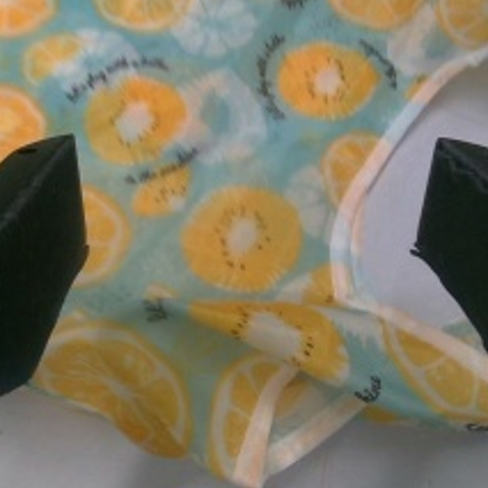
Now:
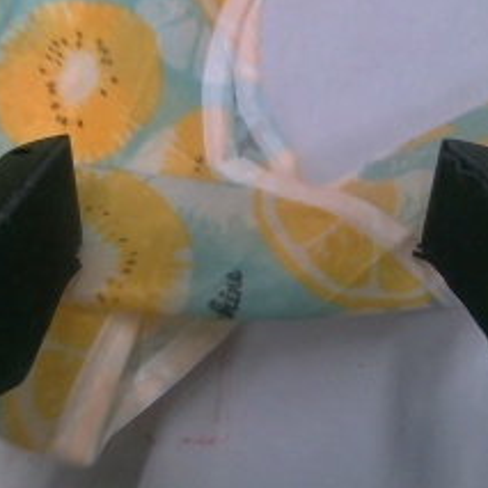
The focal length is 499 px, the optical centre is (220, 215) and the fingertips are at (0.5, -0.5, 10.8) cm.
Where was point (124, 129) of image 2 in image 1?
[275, 272]
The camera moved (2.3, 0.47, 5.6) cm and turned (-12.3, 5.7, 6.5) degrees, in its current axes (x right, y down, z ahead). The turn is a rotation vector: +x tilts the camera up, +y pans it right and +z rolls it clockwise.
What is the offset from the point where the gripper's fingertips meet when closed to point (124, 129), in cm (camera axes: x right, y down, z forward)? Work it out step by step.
Same point in image 1: (275, 272)
Lens distortion: small
Corrected for the turn = (275, 272) rotated by (12.3, -5.7, -6.5) degrees = (225, 161)
Parallax in x = 225 - 124 = 101 px
Pixels from centre = 225 - 220 = 5 px
Depth = (focal length * move right - pixels from centre * move ahead) / parallax = (499 * 2.3 - 5 * 5.6) / 101 = (1147.7 - 28) / 101 = 1119.7 / 101 = 11.1 cm
Right of the camera = (x - centre x) * depth / focal length = (124 - 220) * 11.1 / 499 = -2.1 cm
Down from the camera = (y - centre y) * depth / focal length = (129 - 215) * 11.1 / 499 = -1.9 cm
Offset = (right, down, depth) - fingertips = (-2.1, -1.9, 11.1) - (0.5, -0.5, 10.8) = (-2.6, -1.4, 0.3) cm
Is that point where the fingertips would close? maybe
